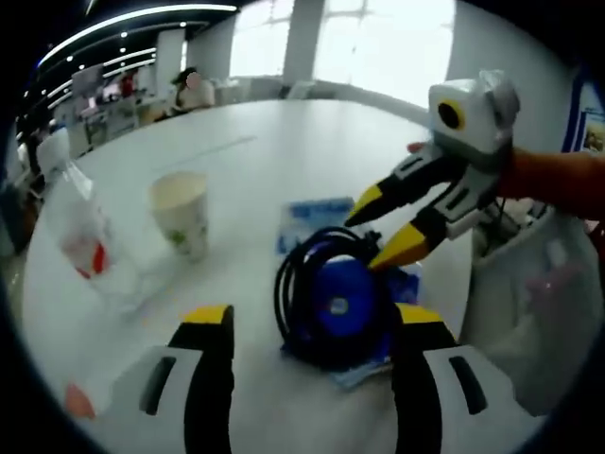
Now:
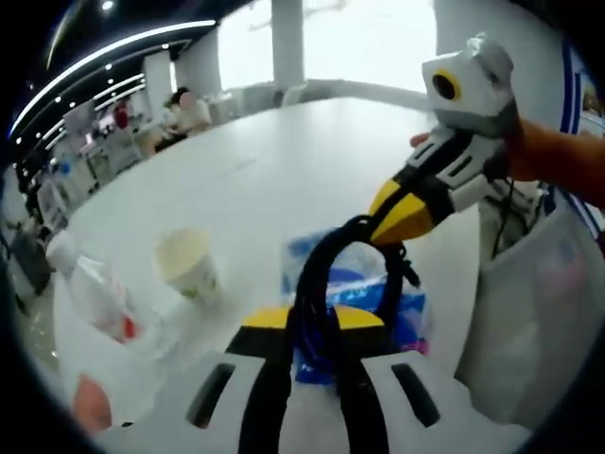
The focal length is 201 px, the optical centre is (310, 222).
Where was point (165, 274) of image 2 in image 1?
[155, 206]
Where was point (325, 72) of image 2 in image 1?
[335, 75]
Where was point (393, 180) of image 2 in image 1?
moved
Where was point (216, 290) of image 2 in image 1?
[205, 241]
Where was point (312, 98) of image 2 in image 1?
[317, 97]
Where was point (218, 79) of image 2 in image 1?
[228, 65]
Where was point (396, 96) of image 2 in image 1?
[399, 109]
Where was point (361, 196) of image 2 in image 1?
[355, 185]
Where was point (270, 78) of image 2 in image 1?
[279, 73]
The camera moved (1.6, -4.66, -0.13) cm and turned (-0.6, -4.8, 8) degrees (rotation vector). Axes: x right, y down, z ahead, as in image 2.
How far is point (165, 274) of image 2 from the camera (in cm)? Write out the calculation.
Same point in image 1: (155, 206)
Lens distortion: too large to triangulate
Depth ~ 15.7 cm
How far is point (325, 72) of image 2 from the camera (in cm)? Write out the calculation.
Same point in image 1: (335, 75)
Lens distortion: too large to triangulate
Depth ~ 212.5 cm
